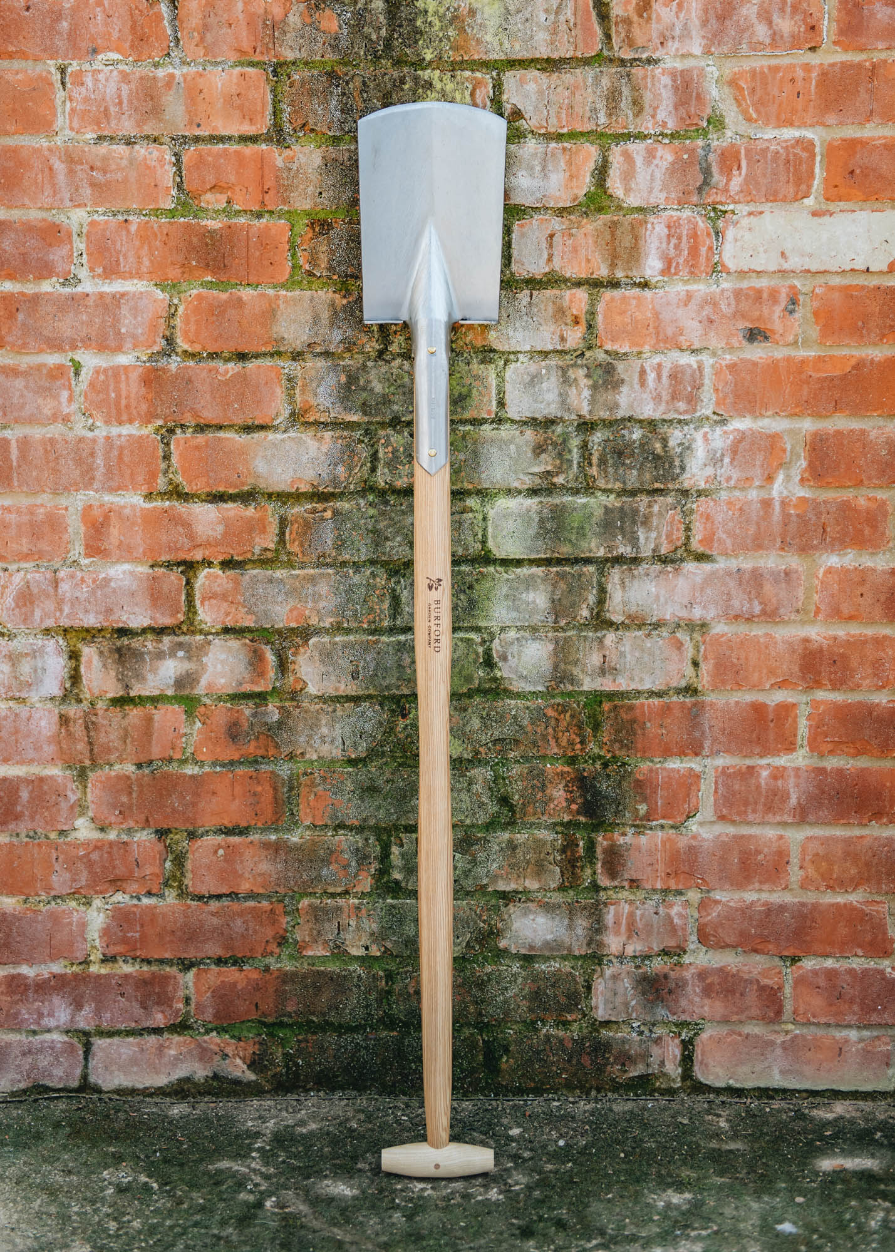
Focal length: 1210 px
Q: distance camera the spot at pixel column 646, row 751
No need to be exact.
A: About 1.3 m.
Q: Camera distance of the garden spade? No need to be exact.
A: 1.2 m, roughly.
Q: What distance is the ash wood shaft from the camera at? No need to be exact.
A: Roughly 1.2 m from the viewpoint.
